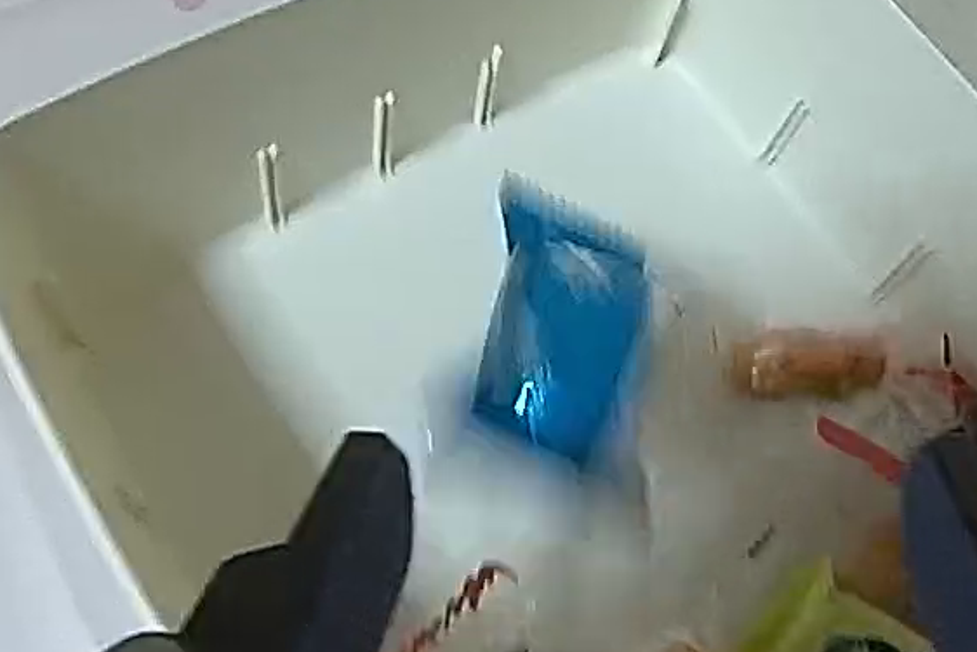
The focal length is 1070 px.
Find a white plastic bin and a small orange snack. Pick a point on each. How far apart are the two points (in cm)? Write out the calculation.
White plastic bin: pixel (911, 141), depth ≈ 31.3 cm
Small orange snack: pixel (809, 364), depth ≈ 30.6 cm
Gap across the image ≈ 7.3 cm
Depth gap = 31.3 - 30.6 = 0.7 cm
Total distance = √(gap across the image² + depth gap²) = √(7.3² + 0.7²) = 7.3 cm
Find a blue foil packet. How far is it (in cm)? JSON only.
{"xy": [565, 352], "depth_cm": 27.7}
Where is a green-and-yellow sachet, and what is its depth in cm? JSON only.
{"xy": [826, 647], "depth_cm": 21.4}
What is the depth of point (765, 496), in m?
0.283
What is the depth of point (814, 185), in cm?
35.3
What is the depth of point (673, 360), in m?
0.313
